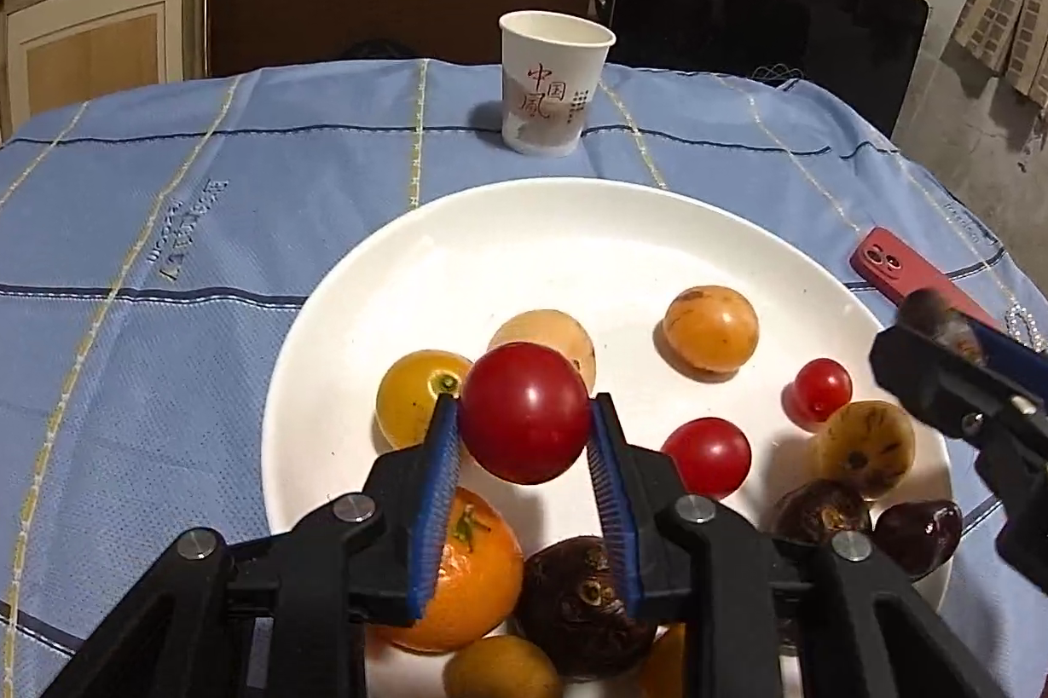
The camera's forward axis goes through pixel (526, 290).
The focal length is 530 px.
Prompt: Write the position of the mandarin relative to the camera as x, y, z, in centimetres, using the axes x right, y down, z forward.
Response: [-1.1, 6.9, 10.8]

